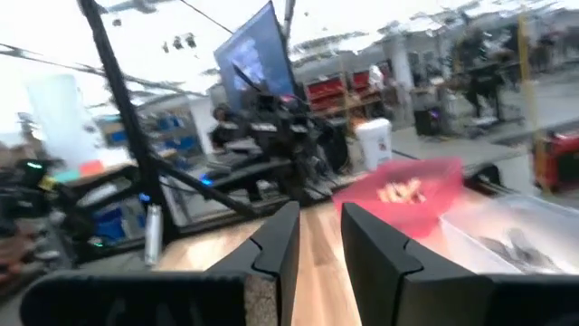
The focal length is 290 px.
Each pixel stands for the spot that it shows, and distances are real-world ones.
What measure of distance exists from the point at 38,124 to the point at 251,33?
3966mm

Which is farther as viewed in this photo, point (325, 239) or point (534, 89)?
point (534, 89)

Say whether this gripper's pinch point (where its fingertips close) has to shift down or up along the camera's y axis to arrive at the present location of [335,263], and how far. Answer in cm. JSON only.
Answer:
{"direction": "down", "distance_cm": 14.4}

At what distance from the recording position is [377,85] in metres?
5.478

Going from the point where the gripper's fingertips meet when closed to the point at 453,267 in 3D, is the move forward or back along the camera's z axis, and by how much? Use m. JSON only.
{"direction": "back", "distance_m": 0.048}

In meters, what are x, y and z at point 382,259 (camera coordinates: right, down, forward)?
(0.021, 0.022, 0.069)

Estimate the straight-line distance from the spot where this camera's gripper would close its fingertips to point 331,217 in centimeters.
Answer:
57.6

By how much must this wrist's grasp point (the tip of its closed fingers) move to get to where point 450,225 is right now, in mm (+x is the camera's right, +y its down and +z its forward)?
(197, 62, 272)

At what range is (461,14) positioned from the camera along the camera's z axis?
4.773 meters

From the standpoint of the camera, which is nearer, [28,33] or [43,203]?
[43,203]

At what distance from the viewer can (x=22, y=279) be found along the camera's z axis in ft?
9.408

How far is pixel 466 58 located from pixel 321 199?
450.0 cm

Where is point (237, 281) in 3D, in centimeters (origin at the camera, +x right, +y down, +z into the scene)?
(-0.7, 1.4, 3.4)

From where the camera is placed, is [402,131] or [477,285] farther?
[402,131]

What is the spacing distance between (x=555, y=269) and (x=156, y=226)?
764 mm

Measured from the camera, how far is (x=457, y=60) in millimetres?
4266

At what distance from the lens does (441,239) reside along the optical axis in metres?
0.465

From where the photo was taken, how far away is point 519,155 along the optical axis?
3086 mm

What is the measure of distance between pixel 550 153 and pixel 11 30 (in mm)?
5828

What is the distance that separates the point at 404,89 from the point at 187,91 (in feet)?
12.710

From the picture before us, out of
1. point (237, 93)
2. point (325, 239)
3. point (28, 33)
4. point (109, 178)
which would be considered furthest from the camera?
point (28, 33)

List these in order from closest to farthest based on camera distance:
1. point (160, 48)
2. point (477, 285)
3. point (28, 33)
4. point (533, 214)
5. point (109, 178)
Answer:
point (477, 285)
point (533, 214)
point (109, 178)
point (28, 33)
point (160, 48)

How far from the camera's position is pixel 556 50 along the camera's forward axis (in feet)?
15.583

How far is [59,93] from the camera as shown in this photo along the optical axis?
12.595ft

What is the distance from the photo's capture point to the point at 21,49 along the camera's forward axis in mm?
3658

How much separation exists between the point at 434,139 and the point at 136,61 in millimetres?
5046

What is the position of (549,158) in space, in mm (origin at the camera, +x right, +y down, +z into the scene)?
(1889, -52, 2126)
